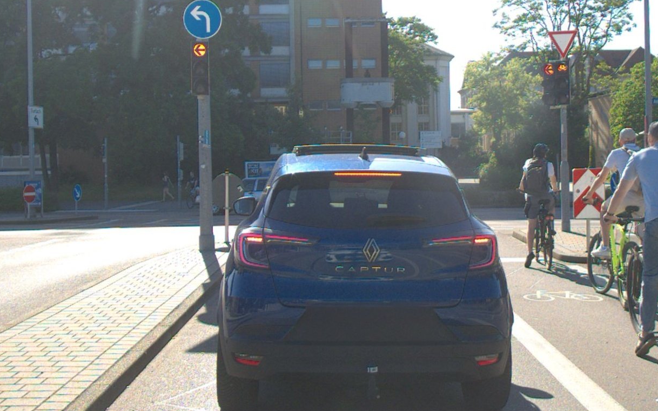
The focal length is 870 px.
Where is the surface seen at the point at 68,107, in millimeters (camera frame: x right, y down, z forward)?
(-14381, -5173, 48565)

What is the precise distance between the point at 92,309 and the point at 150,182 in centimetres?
4949

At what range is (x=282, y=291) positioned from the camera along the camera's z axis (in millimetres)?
4902

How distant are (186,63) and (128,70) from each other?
14.7 feet

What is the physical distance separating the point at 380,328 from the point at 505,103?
72.5m

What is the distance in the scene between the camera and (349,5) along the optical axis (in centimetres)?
7889

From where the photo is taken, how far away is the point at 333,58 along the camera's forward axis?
79158 millimetres

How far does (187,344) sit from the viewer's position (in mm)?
7305

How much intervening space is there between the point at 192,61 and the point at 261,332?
51610 mm

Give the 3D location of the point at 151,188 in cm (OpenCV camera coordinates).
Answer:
(-1086, -100, 5397)

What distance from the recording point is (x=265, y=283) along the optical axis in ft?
16.2

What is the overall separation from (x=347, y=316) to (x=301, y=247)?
45 centimetres

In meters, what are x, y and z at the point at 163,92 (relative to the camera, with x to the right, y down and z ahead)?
(-9.89, -6.47, 52.23)

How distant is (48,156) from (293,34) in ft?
80.0

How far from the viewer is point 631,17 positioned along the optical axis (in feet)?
228

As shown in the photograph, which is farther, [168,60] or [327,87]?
[327,87]

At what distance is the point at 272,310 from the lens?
490cm

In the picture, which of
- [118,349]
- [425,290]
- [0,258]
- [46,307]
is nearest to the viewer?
[425,290]

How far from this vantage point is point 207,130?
53520mm

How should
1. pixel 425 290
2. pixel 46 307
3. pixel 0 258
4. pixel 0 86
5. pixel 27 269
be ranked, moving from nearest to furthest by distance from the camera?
1. pixel 425 290
2. pixel 46 307
3. pixel 27 269
4. pixel 0 258
5. pixel 0 86

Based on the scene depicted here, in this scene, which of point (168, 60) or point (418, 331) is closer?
point (418, 331)

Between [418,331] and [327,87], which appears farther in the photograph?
[327,87]

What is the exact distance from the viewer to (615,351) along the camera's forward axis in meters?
7.06
